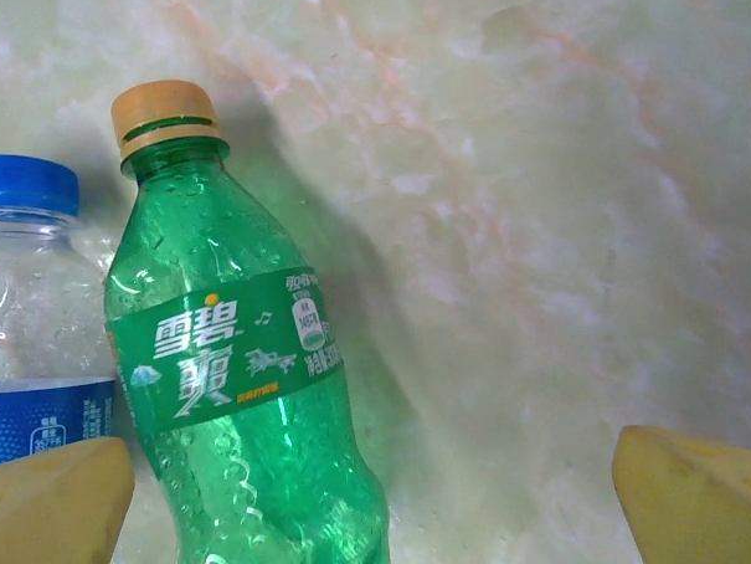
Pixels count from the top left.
If the robot was trying to centre the green bottle located at 232,372, did its aim overshoot to the left?
no

After spinning the image a half circle, would the yellow cap located at 150,103 lie right or left of centre?
right

For someone facing the lens head-on, which arm, left or right, would have to reach across their body to touch the green bottle located at 232,372?
left

Does a band rising from the image's bottom edge touch the green bottle located at 232,372 before it touches the yellow cap located at 150,103?
yes

